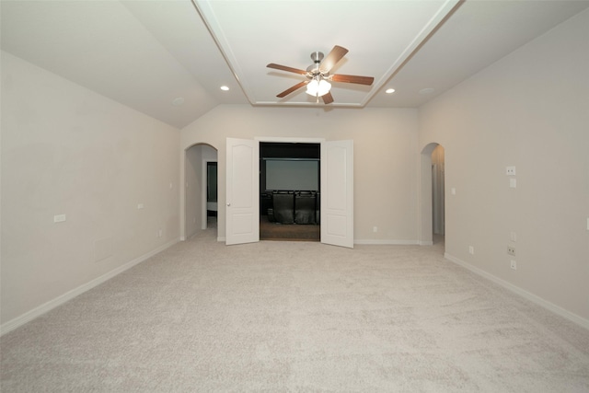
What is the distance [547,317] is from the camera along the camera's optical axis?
2207mm

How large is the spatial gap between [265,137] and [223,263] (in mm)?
2852

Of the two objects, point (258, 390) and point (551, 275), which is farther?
point (551, 275)

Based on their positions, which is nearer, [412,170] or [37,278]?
[37,278]

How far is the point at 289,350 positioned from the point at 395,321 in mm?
1078

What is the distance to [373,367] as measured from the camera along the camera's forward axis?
5.20 feet

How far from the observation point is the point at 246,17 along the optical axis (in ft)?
7.34

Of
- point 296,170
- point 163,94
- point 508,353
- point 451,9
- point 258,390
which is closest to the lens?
point 258,390

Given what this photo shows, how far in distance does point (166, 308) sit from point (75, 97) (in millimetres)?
2692

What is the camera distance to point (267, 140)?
500cm

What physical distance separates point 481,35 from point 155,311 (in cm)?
464

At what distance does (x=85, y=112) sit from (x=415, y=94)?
5177 millimetres

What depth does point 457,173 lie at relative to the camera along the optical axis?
12.2ft

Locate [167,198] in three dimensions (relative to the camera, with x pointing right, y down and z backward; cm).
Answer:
(-267, 4, -458)

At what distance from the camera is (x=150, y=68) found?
117 inches

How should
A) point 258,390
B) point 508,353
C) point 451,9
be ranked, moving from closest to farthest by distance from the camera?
point 258,390 → point 508,353 → point 451,9

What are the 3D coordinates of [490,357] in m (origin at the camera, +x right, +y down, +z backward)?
(1.49, 1.23, -1.67)

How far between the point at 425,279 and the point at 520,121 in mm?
2293

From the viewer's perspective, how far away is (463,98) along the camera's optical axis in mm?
3541

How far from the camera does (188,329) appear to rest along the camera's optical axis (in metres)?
2.00

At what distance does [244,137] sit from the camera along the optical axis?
196 inches

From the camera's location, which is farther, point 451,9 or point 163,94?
point 163,94

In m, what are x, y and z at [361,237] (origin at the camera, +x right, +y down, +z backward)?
(1.51, 0.94, -4.96)
